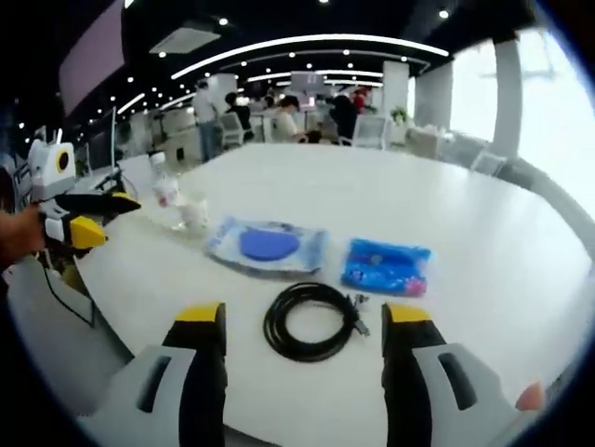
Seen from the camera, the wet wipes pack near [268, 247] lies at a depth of 333 mm.
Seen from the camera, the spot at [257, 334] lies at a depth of 208 mm.
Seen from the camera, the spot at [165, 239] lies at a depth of 365 mm.
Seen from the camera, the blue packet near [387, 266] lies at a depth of 275 mm.
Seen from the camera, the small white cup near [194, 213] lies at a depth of 344 mm.
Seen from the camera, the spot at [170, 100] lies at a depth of 3899 mm.
